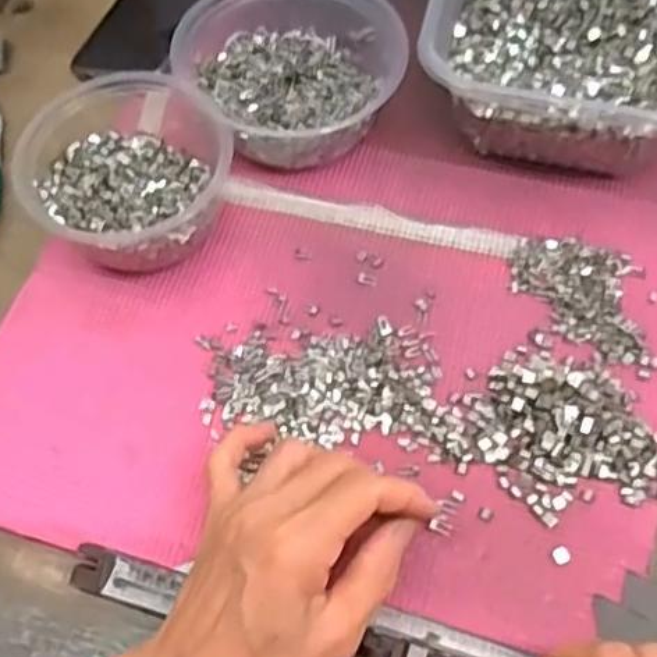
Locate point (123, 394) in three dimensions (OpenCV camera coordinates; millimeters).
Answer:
(-109, 35, 425)

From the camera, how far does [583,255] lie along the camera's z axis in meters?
0.45

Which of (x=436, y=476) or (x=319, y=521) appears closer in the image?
(x=319, y=521)

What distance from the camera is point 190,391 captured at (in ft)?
1.39

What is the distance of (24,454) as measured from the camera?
0.41m

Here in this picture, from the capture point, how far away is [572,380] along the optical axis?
1.354 feet

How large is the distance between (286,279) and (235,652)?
0.717 ft

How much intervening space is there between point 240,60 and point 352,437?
0.25 metres

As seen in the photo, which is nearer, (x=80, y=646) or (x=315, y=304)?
(x=80, y=646)

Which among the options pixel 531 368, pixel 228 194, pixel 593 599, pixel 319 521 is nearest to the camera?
pixel 319 521

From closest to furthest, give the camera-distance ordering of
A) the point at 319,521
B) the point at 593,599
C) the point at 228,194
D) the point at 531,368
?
the point at 319,521 < the point at 593,599 < the point at 531,368 < the point at 228,194

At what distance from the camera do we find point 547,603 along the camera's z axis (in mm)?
365

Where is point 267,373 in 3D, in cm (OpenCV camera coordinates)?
(-3.2, 2.4, 42.4)

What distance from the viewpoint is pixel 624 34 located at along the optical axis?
49.8 centimetres

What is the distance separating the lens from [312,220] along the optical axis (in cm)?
47.8

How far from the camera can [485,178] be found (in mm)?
490

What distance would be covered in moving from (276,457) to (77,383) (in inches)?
5.30

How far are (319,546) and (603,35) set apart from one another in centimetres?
37.3

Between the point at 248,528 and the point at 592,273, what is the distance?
24.8cm

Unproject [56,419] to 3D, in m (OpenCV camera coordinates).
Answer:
(-0.142, 0.048, 0.418)

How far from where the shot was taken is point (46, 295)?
1.506 feet

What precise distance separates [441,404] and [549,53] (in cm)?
24.8

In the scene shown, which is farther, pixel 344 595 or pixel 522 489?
pixel 522 489
